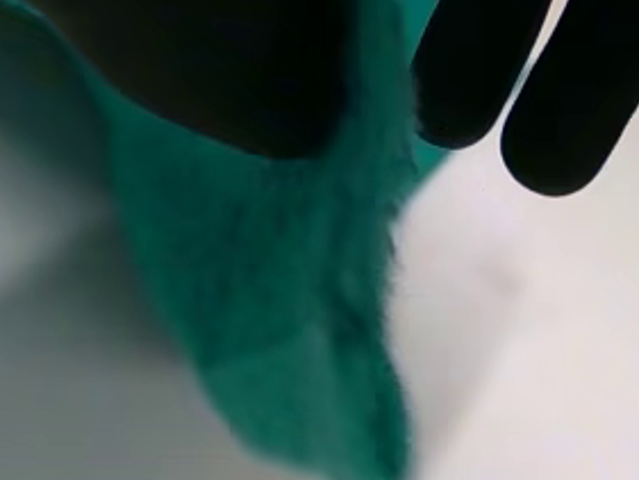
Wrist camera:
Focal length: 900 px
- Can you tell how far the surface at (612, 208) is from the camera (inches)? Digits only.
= 15.6
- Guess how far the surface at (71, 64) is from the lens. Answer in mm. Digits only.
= 256
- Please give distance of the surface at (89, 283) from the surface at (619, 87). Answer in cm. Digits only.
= 13.5
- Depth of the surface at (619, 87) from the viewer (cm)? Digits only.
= 12.7
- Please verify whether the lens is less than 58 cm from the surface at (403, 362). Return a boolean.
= True
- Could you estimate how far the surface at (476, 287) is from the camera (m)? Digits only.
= 0.300
